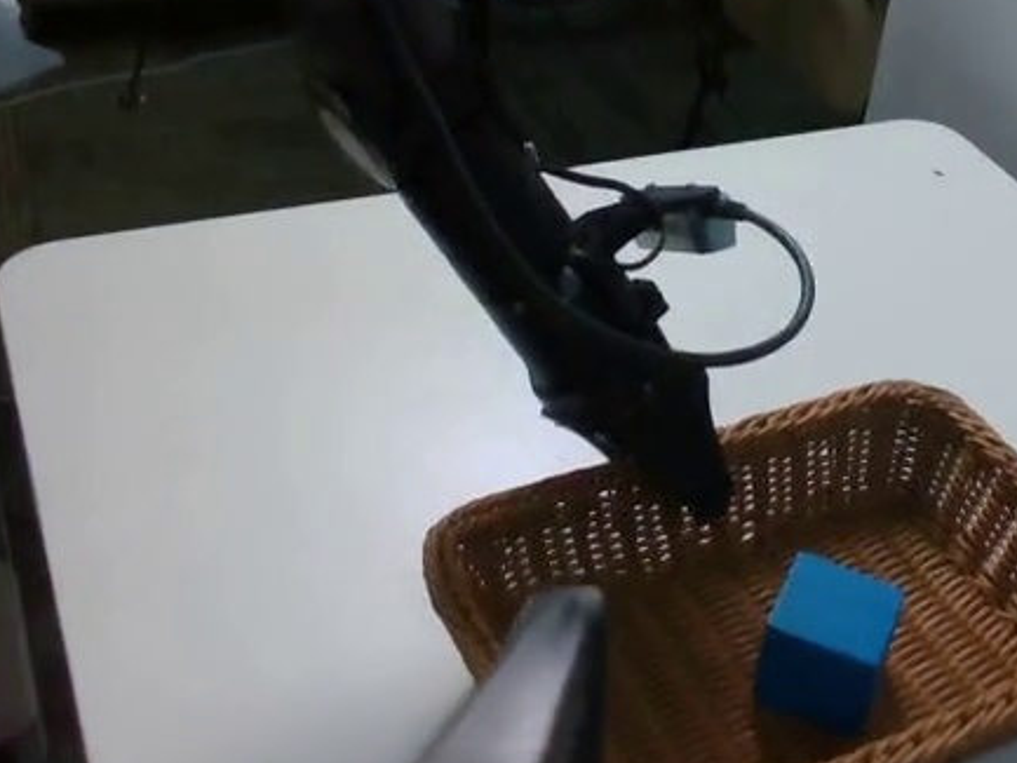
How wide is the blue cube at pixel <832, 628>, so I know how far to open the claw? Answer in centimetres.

4.9 cm

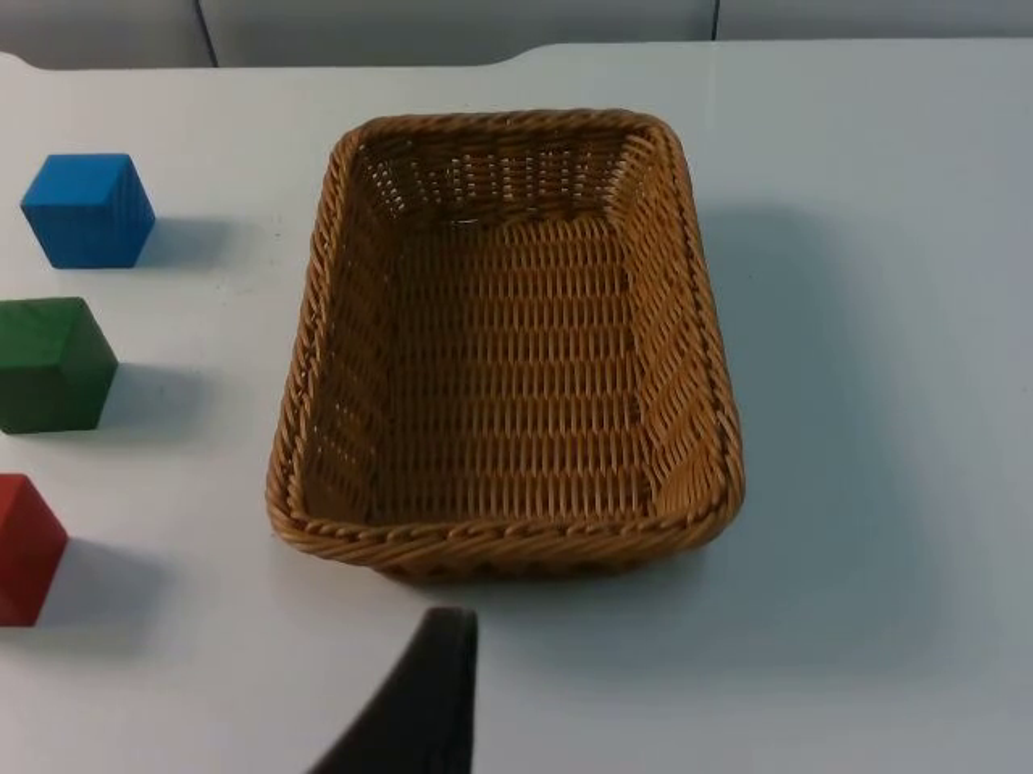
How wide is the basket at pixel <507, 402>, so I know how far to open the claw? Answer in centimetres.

19.7 cm

